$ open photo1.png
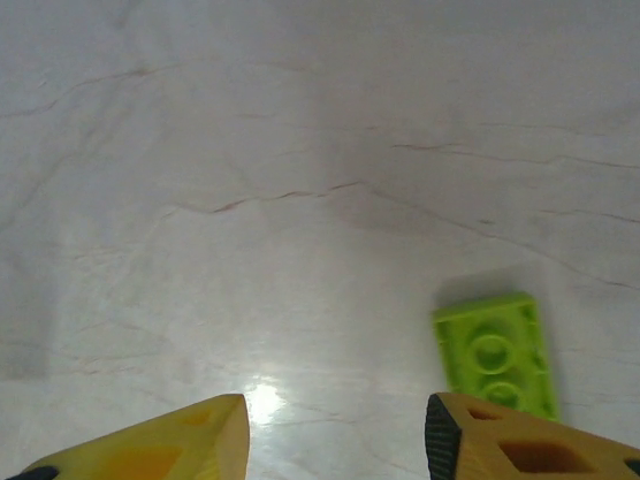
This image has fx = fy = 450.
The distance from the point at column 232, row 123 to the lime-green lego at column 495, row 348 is 0.11m.
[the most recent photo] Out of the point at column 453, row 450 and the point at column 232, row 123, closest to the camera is the point at column 453, row 450.
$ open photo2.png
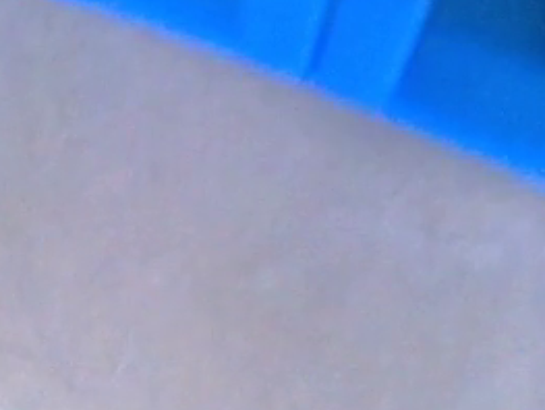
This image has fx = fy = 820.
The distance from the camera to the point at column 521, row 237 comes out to 0.18m.
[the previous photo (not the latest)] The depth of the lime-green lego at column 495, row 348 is 0.14m.
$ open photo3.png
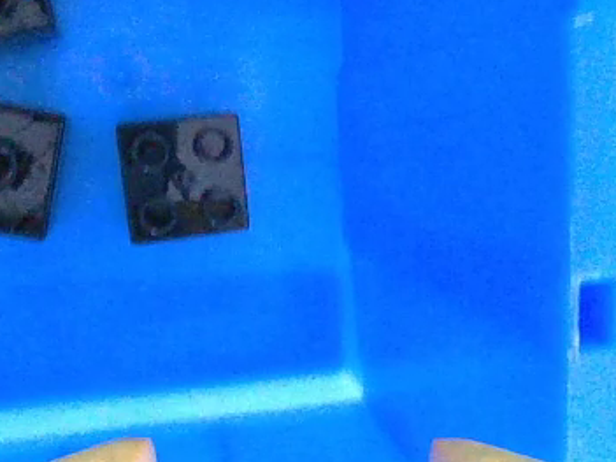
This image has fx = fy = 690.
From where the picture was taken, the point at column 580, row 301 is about 0.11m away.
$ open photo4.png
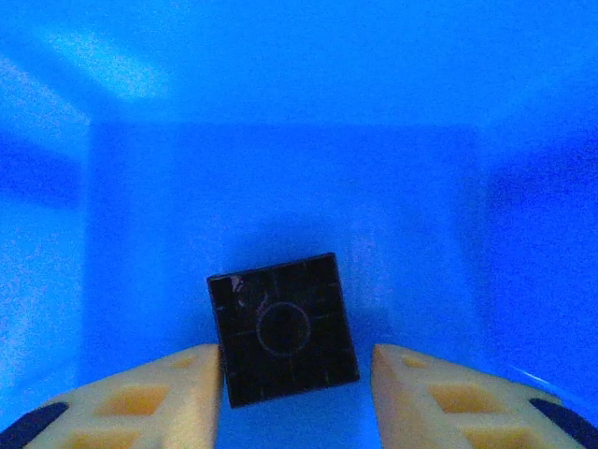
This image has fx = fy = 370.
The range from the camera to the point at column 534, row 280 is 0.10m.
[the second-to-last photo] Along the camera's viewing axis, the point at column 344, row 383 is 0.21m out.
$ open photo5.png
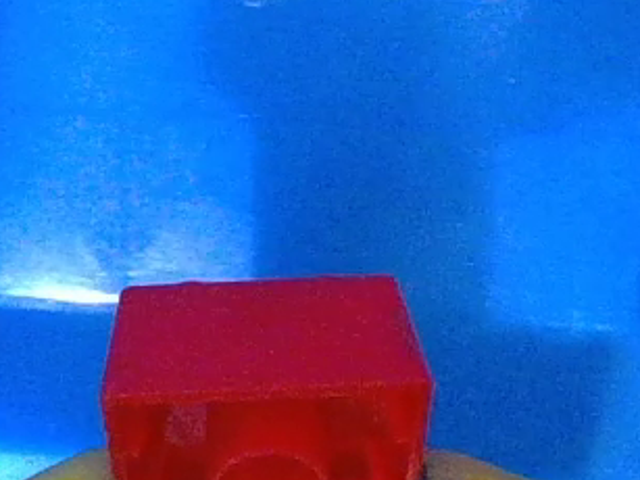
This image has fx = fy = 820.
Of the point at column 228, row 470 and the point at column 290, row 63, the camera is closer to the point at column 228, row 470.
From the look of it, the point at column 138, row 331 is 0.08m from the camera.
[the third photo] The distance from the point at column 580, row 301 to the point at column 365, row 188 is 0.09m.
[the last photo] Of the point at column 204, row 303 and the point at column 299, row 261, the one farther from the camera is the point at column 299, row 261.
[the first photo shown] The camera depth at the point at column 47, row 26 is 0.16m.
